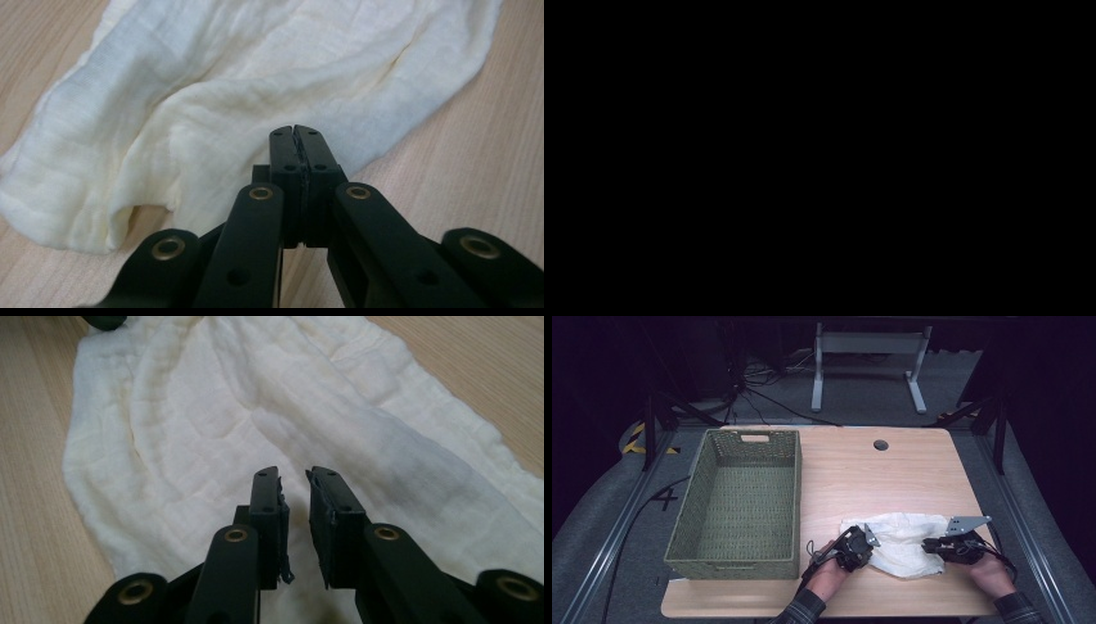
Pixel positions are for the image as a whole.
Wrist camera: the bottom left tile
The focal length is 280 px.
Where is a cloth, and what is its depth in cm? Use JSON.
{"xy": [257, 400], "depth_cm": 14.6}
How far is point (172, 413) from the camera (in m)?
0.144
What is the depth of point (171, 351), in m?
0.162
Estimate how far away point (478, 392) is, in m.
0.145
